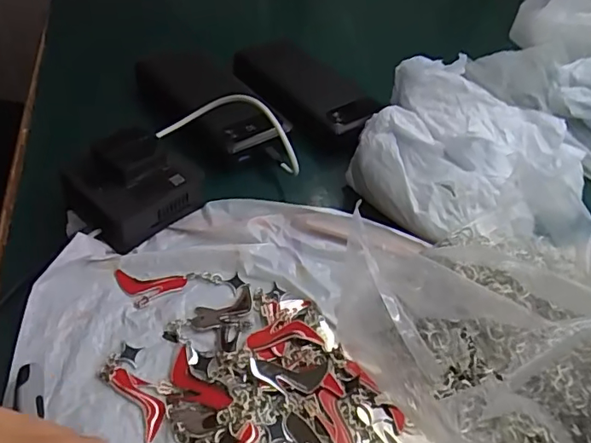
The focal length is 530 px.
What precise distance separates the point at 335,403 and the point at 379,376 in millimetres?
35

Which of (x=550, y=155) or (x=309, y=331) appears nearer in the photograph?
(x=309, y=331)

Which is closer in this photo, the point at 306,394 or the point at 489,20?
the point at 306,394

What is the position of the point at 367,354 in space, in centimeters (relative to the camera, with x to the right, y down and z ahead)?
(4.3, 8.1, 32.6)

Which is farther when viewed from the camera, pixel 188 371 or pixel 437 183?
pixel 437 183

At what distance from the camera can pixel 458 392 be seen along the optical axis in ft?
1.007

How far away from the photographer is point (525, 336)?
1.056 feet

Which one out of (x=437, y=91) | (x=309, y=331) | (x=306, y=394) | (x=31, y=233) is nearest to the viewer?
(x=306, y=394)

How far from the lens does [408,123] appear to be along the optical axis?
15.60 inches

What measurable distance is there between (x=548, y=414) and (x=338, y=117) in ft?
0.900

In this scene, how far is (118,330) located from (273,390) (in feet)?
0.327

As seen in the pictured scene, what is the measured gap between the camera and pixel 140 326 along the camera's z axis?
12.63 inches

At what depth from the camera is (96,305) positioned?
32.3 cm

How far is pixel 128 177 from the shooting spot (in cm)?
35.4

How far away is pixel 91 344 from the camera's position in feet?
1.001

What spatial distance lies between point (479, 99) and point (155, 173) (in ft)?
0.841

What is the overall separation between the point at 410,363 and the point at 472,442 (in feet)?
0.170

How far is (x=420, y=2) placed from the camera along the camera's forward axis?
0.969 metres

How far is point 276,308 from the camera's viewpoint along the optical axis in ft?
1.111

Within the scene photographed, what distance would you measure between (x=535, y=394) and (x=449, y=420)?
0.050 meters

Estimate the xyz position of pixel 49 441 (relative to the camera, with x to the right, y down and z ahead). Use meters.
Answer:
(-0.098, 0.088, 0.209)

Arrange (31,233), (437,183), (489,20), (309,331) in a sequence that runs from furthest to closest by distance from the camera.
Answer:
(489,20) > (31,233) > (437,183) > (309,331)

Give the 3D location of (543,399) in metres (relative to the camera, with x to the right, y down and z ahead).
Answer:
(0.136, 0.098, 0.299)
